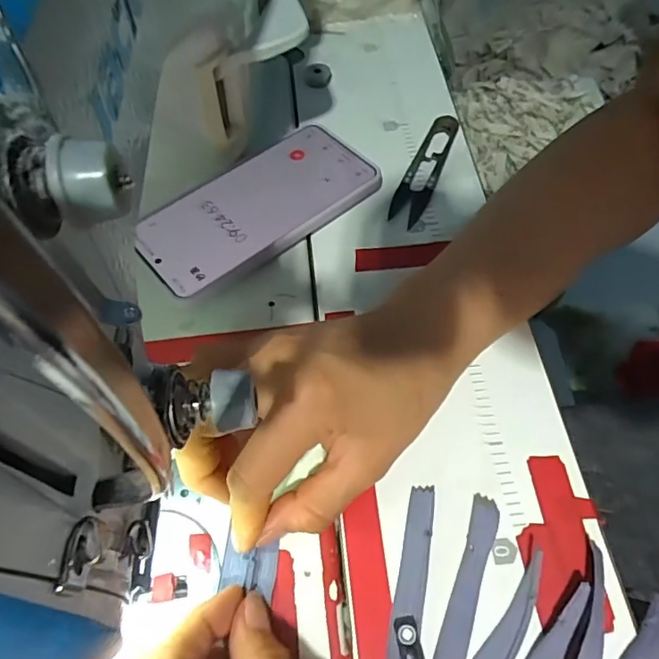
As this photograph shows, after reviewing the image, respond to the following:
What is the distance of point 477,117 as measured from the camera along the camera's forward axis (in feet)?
2.695

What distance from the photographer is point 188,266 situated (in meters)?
0.305

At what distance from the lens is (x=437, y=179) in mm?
353

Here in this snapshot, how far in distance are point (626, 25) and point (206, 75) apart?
1993mm

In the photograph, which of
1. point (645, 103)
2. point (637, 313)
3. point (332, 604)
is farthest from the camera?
point (637, 313)

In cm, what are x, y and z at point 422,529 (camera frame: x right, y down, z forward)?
(4.3, 9.2, 23.7)

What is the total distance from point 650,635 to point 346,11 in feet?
1.552

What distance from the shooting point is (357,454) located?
221 millimetres

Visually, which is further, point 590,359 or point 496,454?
point 590,359

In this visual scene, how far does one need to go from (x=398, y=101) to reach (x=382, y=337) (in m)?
0.244

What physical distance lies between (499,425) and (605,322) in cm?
38.2

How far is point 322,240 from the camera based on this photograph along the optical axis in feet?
1.094

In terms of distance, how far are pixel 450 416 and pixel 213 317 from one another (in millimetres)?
145

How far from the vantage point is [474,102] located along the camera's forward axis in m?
0.847

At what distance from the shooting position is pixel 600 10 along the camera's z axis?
174.8cm

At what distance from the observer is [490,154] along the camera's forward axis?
0.781m

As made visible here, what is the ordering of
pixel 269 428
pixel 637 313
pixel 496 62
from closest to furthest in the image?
pixel 269 428 < pixel 637 313 < pixel 496 62

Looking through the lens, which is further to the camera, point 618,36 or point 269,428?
point 618,36

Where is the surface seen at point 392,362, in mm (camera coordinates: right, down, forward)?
(27, 14, 218)

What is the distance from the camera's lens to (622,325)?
56.2 cm

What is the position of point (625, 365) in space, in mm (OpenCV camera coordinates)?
(304, 37, 530)

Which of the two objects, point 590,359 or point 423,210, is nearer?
point 423,210

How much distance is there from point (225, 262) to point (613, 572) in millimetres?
250
